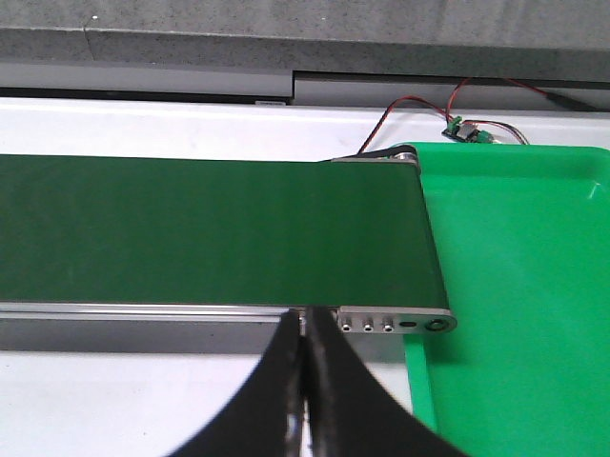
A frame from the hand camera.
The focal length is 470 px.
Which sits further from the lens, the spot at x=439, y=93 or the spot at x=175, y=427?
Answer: The spot at x=439, y=93
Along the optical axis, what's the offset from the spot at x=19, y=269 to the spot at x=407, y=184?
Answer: About 6.5 cm
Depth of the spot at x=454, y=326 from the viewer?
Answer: About 31.8 cm
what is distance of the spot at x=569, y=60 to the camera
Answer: About 51.5 cm
